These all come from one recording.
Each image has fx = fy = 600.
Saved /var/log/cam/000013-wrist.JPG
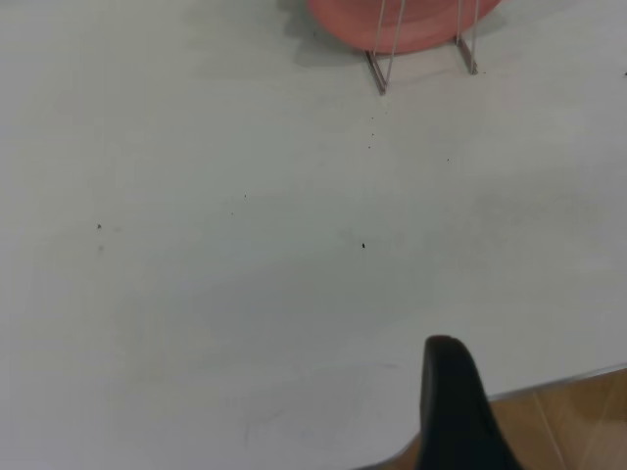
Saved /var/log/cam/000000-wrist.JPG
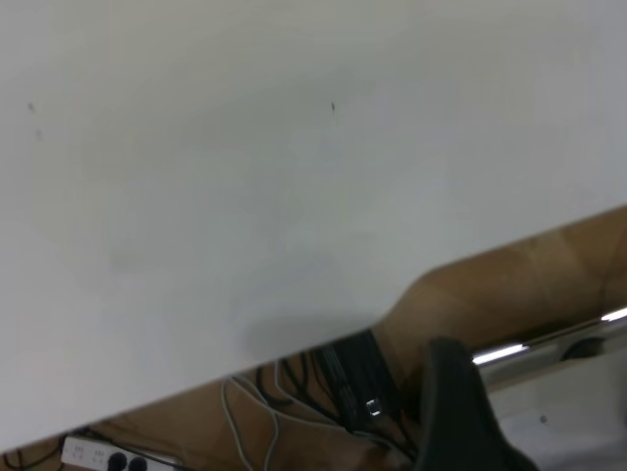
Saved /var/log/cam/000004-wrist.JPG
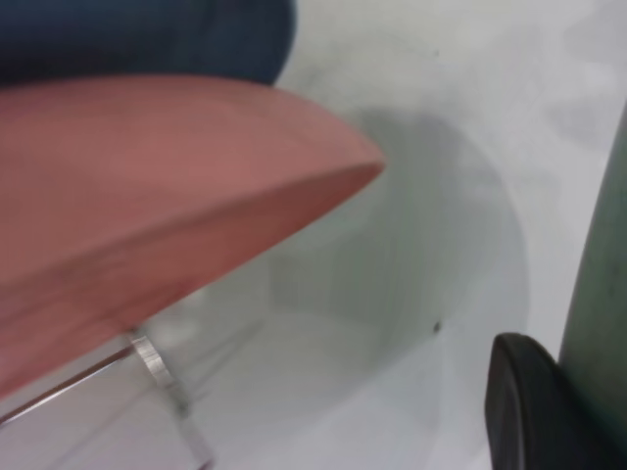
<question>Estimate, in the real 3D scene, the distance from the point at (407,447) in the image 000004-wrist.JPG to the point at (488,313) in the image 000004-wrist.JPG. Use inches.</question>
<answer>3.3 in.</answer>
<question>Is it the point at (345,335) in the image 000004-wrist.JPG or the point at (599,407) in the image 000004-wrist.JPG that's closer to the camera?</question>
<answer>The point at (599,407) in the image 000004-wrist.JPG.</answer>
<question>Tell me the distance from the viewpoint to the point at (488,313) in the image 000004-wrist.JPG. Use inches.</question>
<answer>12.8 in.</answer>
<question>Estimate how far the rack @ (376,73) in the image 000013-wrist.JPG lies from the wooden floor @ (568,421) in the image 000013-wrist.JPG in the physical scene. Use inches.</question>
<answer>13.0 in.</answer>
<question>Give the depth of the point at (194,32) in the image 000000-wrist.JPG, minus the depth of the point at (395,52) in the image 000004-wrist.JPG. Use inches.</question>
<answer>4.4 in.</answer>
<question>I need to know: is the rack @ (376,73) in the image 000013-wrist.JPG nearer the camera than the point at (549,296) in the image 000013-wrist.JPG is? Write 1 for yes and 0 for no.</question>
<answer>0</answer>
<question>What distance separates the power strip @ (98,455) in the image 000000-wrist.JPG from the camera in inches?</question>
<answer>16.6 in.</answer>
